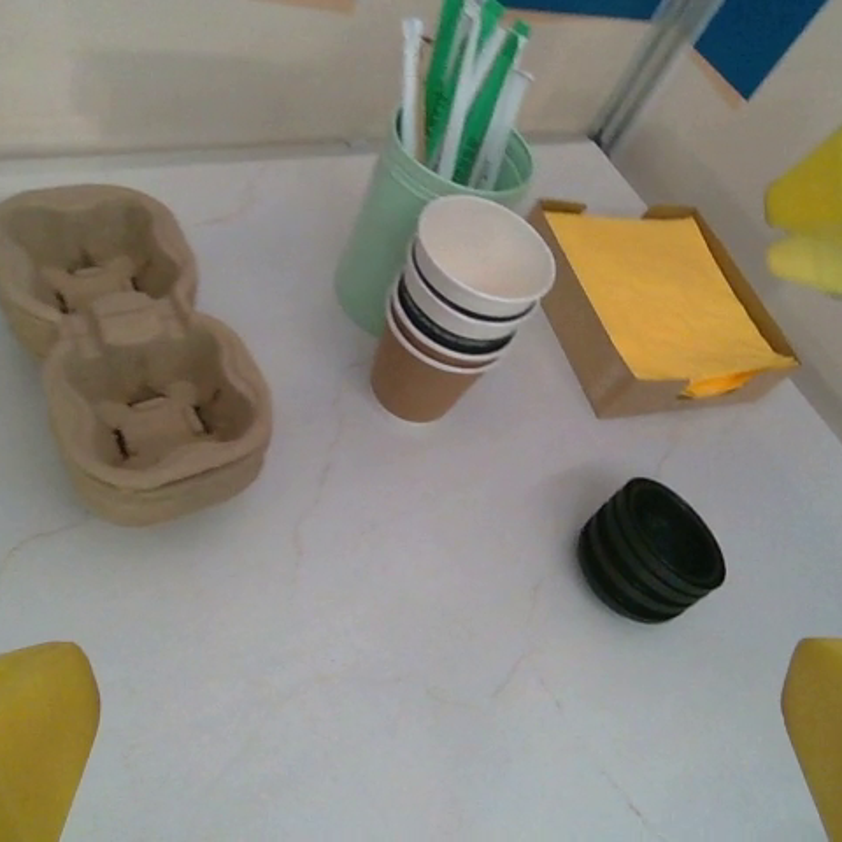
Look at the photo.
- Is the cup at 483,258 less than 21 cm from where the fingers end? Write 1 for yes and 0 for no.
= 0
